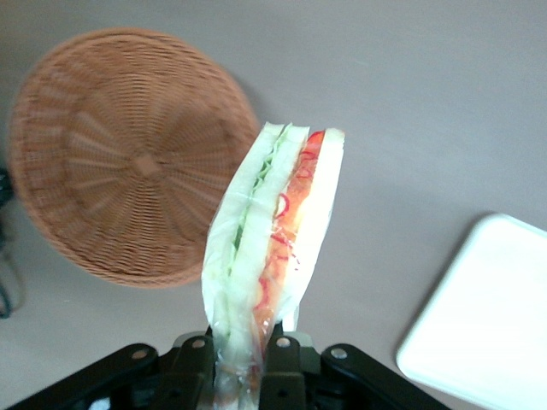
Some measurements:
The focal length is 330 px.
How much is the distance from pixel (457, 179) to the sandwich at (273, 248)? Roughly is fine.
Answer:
approximately 14 inches
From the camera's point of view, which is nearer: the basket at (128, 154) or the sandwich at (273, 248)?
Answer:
the sandwich
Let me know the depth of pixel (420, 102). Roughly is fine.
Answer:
approximately 15 inches
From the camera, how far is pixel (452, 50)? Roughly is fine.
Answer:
approximately 15 inches
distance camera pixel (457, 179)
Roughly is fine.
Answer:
approximately 16 inches
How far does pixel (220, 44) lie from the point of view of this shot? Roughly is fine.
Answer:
approximately 15 inches
